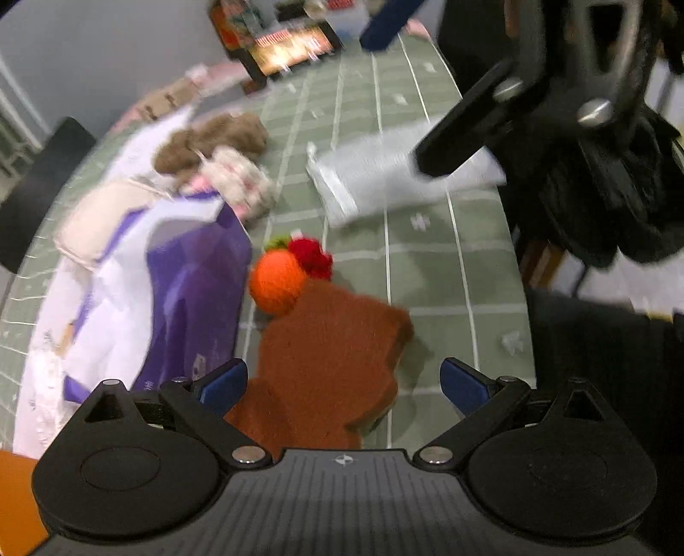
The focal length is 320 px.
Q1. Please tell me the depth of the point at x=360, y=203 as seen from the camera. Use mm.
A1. 215 millimetres

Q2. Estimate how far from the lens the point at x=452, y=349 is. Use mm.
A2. 165 millimetres

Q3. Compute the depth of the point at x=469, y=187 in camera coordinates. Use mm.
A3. 219 millimetres

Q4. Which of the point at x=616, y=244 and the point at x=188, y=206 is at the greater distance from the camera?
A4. the point at x=616, y=244

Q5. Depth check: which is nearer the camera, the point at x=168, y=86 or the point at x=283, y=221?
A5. the point at x=283, y=221

